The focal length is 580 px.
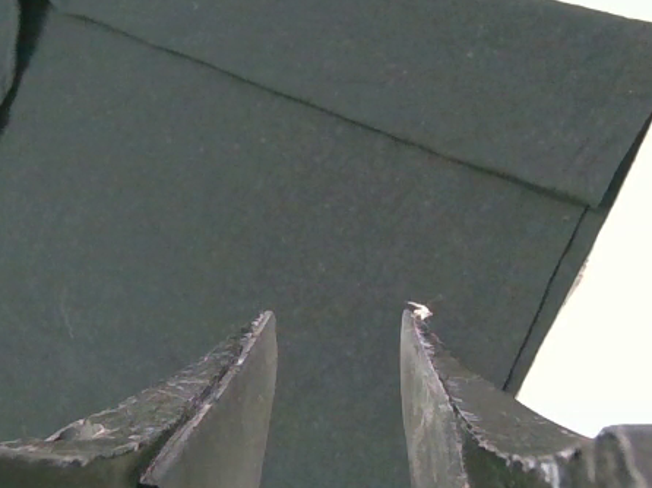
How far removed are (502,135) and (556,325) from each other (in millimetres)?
103

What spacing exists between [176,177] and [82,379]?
143 millimetres

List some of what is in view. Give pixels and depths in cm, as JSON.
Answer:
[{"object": "cloth", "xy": [244, 129], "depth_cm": 36.1}]

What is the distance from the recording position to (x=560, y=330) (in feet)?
0.909

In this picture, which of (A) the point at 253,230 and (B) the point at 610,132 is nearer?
(B) the point at 610,132

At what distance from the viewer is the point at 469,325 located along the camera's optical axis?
0.292 m

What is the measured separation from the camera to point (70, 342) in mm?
383

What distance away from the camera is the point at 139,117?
392mm

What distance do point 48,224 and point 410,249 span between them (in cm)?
25.6

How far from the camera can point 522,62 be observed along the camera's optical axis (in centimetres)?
30.4

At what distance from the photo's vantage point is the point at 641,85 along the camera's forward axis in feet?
0.919

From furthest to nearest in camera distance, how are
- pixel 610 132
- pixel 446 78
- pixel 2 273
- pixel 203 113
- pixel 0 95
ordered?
1. pixel 0 95
2. pixel 2 273
3. pixel 203 113
4. pixel 446 78
5. pixel 610 132

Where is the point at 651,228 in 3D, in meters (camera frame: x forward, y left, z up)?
(0.270, -0.158, 0.008)

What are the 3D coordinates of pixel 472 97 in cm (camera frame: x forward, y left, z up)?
(31.0, -8.0, 8.0)

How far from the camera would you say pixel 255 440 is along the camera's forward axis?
0.124 m

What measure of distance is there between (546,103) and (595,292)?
0.333ft

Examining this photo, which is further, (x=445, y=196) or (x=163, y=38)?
(x=163, y=38)

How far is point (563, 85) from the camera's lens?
0.965 feet
